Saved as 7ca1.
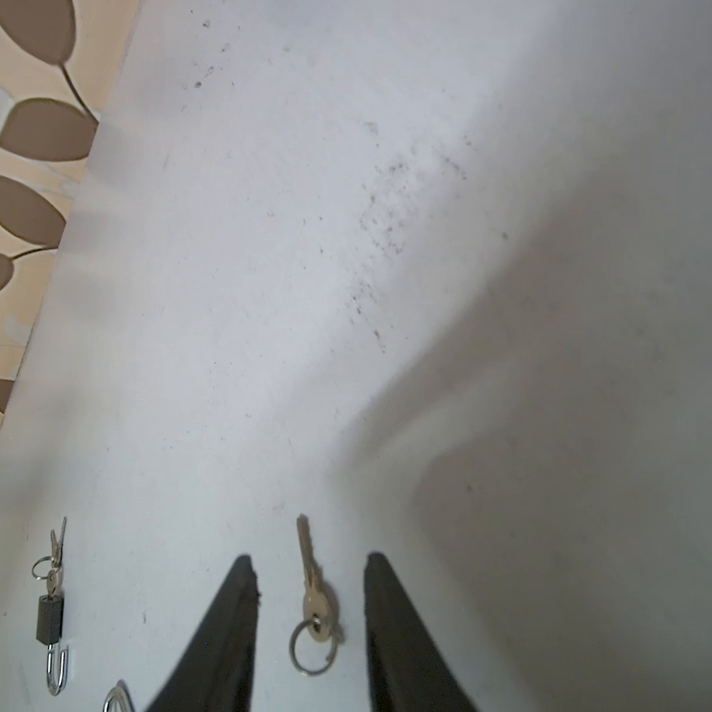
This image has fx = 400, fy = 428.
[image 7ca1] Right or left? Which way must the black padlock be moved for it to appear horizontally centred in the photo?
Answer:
Right
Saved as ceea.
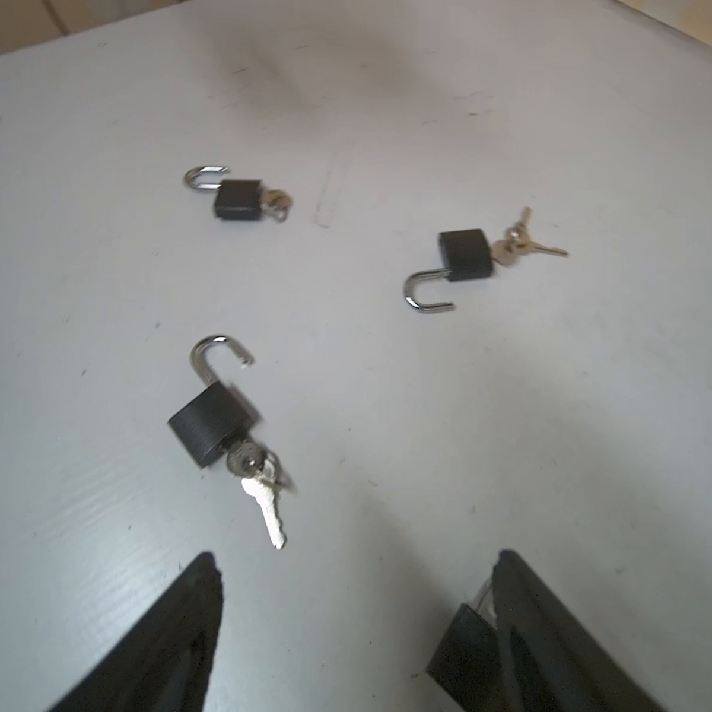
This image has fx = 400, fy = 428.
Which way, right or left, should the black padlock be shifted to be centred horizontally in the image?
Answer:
Left
